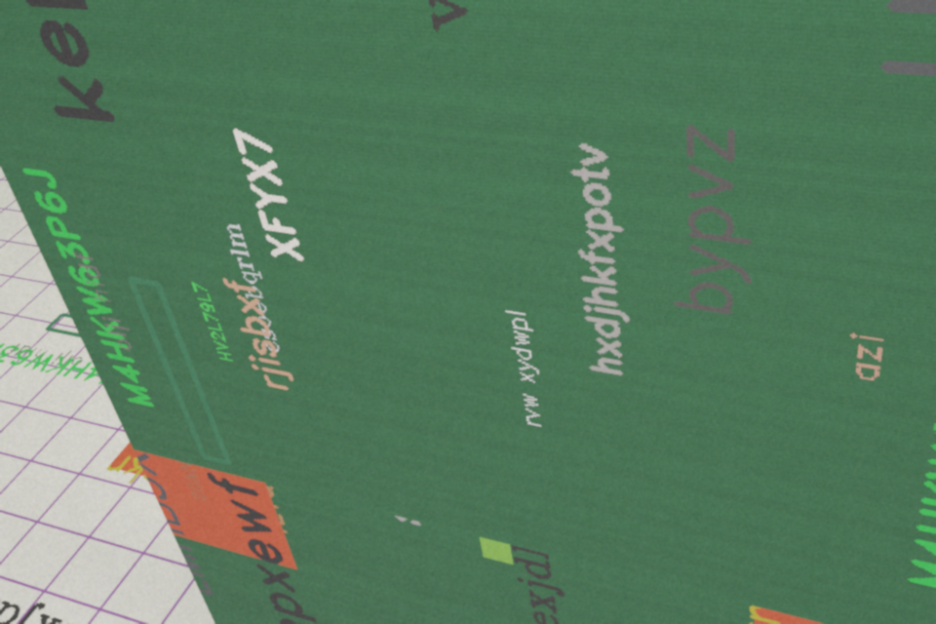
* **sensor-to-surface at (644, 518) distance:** 216 millimetres.
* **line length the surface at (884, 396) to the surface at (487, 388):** 72 millimetres.
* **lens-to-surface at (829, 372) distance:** 175 millimetres.
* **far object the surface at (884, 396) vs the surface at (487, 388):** The surface at (487, 388).
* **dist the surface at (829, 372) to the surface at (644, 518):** 56 millimetres.
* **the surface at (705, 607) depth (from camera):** 227 millimetres.
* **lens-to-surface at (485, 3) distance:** 158 millimetres.
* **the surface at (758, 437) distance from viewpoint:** 190 millimetres.
